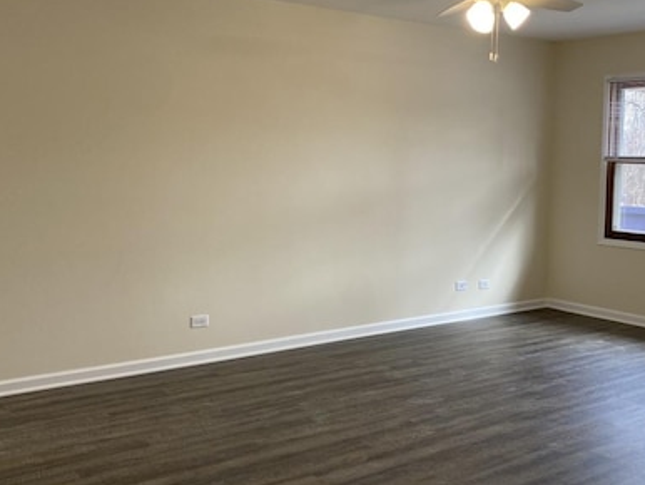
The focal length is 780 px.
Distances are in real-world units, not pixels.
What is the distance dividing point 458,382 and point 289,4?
9.43ft

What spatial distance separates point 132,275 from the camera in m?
5.11

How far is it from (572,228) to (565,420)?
331 cm

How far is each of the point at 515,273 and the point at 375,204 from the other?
1.80 meters

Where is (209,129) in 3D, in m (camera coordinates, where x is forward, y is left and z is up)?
(5.31, 0.75, 0.76)

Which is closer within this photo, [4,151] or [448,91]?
[4,151]

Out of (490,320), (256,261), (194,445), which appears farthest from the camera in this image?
(490,320)

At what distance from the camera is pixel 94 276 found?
16.3ft

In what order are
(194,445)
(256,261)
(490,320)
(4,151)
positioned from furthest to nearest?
1. (490,320)
2. (256,261)
3. (4,151)
4. (194,445)

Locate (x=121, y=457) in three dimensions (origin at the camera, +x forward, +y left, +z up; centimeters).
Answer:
(379, 94, -101)

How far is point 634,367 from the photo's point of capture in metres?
5.24

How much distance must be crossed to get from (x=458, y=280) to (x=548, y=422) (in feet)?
8.62

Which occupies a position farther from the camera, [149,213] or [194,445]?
[149,213]

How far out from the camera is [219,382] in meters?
4.98

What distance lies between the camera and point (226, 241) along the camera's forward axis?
5.46 meters

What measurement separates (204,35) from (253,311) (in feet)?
6.31

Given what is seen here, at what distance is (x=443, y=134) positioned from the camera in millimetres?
6480

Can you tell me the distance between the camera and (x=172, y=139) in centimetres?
517

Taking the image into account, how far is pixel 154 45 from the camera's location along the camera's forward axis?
504cm

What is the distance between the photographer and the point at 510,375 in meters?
5.07

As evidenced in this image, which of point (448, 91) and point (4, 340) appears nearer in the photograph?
point (4, 340)

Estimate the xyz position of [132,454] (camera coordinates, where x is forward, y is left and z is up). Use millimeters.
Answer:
(3833, 893, -1002)

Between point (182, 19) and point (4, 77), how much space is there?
45.7 inches
